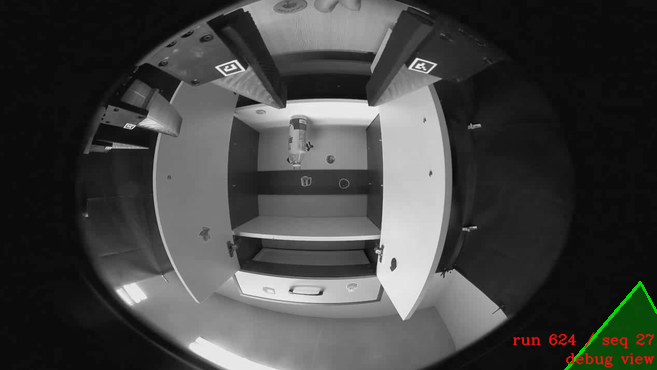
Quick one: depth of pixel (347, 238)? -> It's about 46.6 cm away.
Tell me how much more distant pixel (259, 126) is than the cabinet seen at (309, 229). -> Approximately 8.2 cm.
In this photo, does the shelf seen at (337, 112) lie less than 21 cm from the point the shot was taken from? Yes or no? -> No
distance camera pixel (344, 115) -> The camera is 55.4 cm from pixel (344, 115).
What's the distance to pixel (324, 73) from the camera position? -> 49.5 cm from the camera.
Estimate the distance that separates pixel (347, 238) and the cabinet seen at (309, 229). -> roughly 14.2 cm
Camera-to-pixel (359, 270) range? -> It's roughly 50.0 cm from the lens.
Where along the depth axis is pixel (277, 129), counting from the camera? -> Depth: 67.3 cm.
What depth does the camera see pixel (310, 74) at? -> Estimated at 49.5 cm.
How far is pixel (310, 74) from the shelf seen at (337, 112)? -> ~21.9 cm
